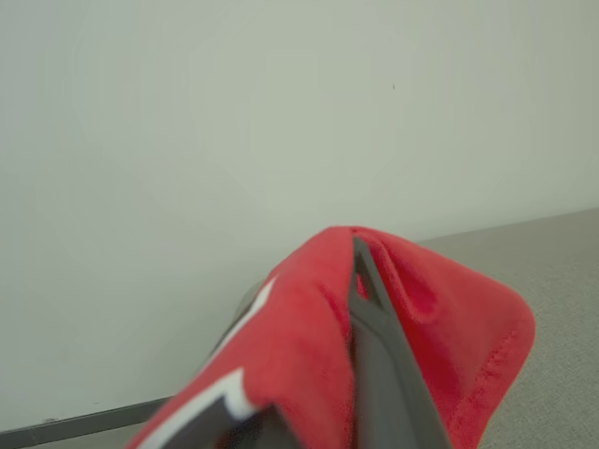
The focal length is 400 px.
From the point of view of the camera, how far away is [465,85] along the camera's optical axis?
59.9 centimetres

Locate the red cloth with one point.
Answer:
(302, 368)

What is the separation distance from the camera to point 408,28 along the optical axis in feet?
1.768

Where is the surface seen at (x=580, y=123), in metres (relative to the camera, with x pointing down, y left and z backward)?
(-0.173, -0.480, -0.656)

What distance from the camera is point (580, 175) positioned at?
2.246 feet

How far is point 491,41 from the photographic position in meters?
0.582

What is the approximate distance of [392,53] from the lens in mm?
544

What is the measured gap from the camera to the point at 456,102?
60.5cm

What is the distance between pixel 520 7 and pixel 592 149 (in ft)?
0.940

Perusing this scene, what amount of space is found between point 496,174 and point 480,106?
0.119 metres

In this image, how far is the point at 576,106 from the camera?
2.112ft

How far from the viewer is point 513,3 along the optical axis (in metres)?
0.565

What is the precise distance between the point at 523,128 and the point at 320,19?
38.5 cm

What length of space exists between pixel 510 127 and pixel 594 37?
185 mm

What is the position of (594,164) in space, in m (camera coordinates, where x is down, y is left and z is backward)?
(-0.108, -0.529, -0.686)
